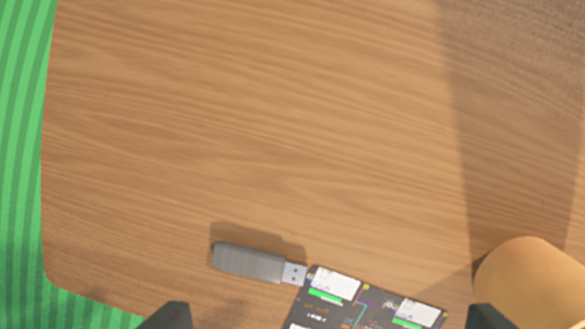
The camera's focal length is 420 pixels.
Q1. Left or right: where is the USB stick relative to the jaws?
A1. left

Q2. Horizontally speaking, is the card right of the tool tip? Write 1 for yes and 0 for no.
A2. 1

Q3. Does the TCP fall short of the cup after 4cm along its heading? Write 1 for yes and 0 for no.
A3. 0

